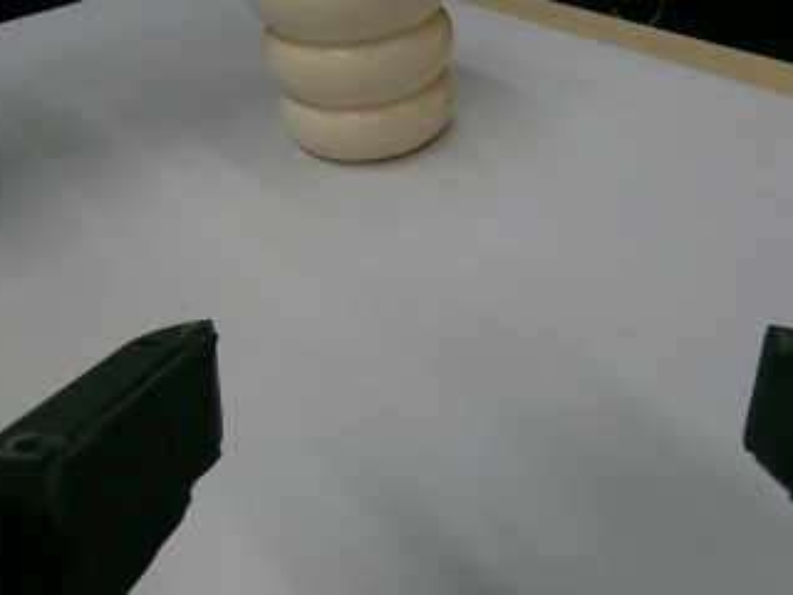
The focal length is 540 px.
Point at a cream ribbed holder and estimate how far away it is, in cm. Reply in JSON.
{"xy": [358, 53], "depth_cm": 25.2}
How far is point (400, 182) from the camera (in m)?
0.286
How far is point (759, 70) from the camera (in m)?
0.383
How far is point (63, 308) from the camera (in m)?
0.241
